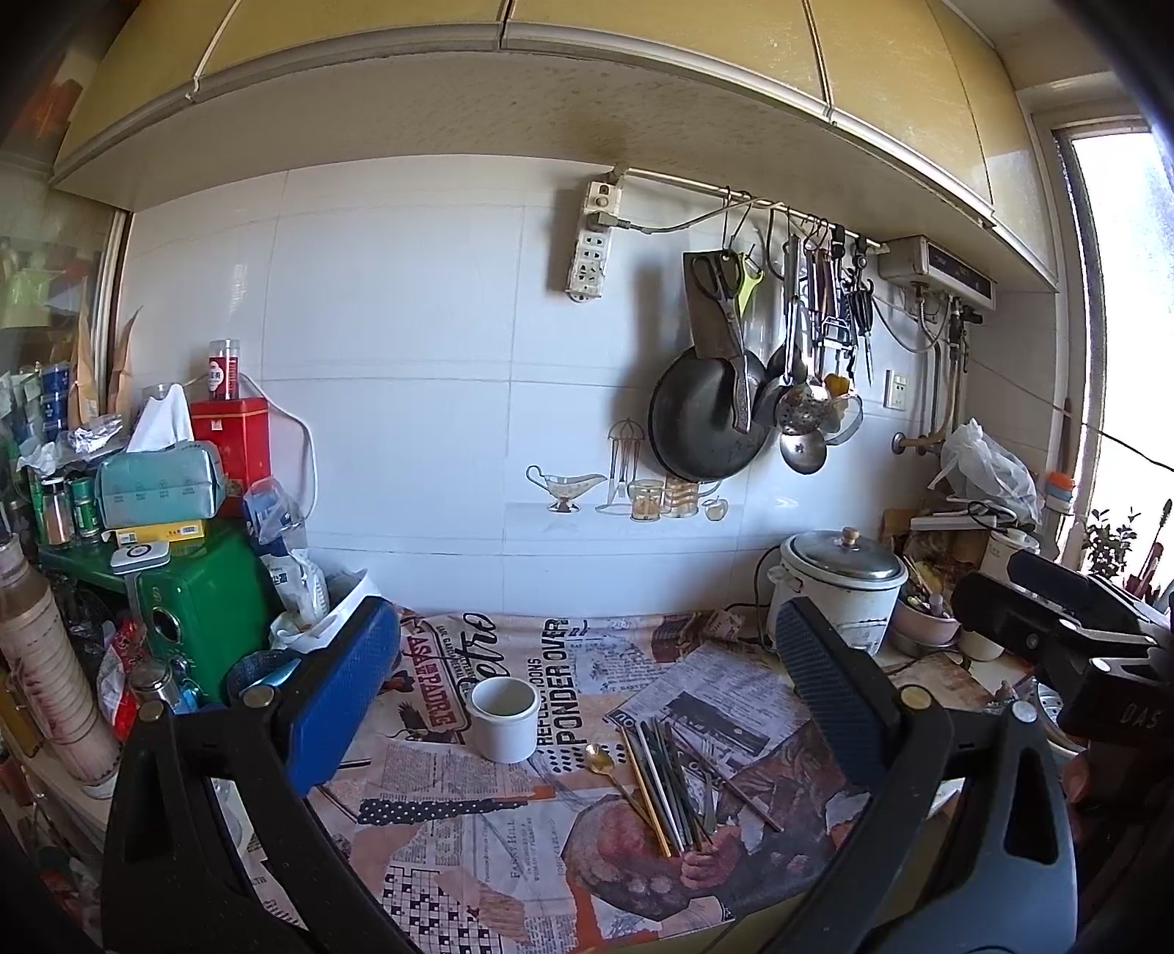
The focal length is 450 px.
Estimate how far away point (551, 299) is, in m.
0.680
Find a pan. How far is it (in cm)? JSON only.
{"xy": [695, 442], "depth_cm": 70.3}
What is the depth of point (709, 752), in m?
0.528
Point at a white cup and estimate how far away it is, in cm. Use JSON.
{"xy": [503, 704], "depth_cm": 53.4}
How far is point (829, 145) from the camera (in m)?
0.431
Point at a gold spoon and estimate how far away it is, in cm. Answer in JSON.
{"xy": [601, 763], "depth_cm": 50.0}
